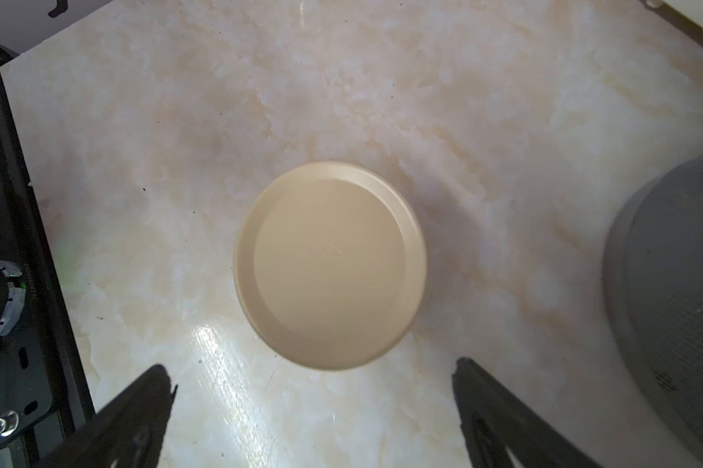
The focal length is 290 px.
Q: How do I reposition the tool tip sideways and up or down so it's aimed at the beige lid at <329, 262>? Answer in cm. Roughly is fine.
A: 1 right, then 2 up
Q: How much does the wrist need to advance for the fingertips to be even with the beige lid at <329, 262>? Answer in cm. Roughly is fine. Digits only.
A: 3
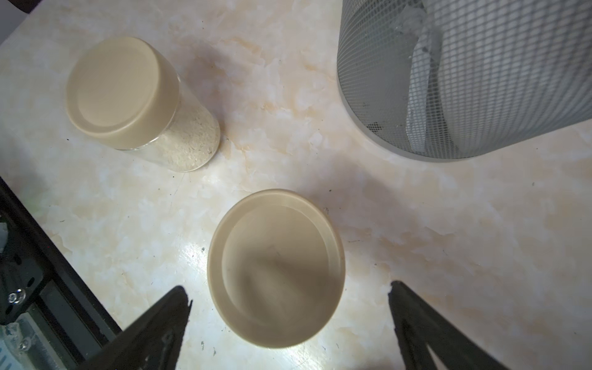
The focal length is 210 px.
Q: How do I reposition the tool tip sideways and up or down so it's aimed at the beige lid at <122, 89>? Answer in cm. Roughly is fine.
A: 13 left, then 7 up
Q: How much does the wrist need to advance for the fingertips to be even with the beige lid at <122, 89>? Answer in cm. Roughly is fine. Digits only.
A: 10
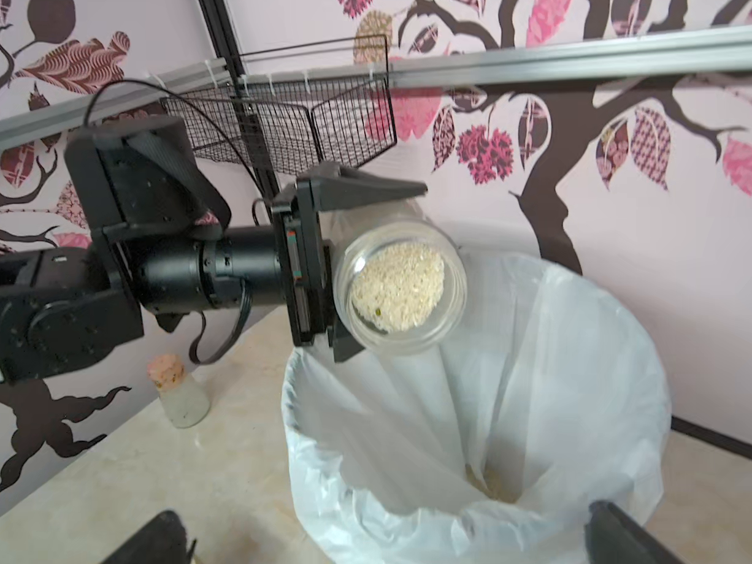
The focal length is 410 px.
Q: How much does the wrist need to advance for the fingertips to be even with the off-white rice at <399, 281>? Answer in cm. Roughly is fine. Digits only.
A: 17
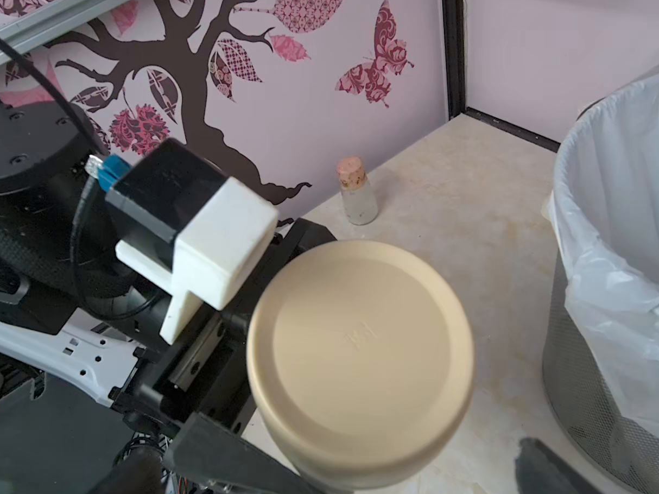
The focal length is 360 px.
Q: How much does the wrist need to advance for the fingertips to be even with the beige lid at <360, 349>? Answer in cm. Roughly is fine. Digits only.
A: 4
